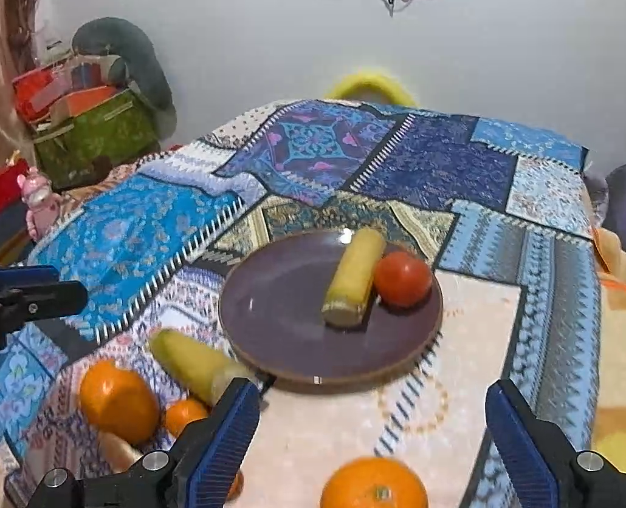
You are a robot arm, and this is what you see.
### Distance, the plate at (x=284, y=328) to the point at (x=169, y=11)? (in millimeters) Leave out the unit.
1584

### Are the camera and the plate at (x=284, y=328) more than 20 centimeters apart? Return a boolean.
True

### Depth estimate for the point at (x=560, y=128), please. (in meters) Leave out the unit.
1.121

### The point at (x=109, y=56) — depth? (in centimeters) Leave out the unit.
126.9

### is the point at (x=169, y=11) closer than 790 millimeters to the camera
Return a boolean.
False

